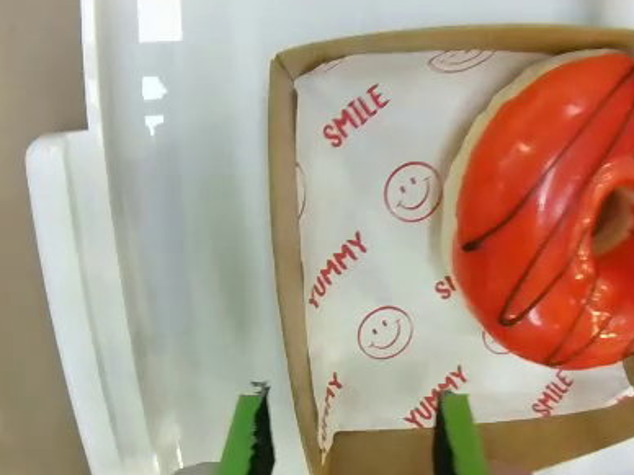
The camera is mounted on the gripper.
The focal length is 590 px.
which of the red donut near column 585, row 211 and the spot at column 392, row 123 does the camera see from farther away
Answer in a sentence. Of the red donut near column 585, row 211 and the spot at column 392, row 123, the more distant from the viewpoint is the spot at column 392, row 123.
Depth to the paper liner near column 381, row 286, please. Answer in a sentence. Relative to the camera, the paper liner near column 381, row 286 sits at a depth of 0.175 m.
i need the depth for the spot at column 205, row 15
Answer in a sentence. From the lens, the spot at column 205, row 15 is about 0.146 m away.
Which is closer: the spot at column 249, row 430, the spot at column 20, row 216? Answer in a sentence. When the spot at column 249, row 430 and the spot at column 20, row 216 are compared by distance to the camera, the closer is the spot at column 249, row 430.
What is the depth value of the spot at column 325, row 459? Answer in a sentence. The spot at column 325, row 459 has a depth from the camera of 0.173 m.
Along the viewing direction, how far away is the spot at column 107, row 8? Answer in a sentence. The spot at column 107, row 8 sits 0.130 m from the camera.
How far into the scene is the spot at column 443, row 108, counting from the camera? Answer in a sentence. The spot at column 443, row 108 sits 0.162 m from the camera.
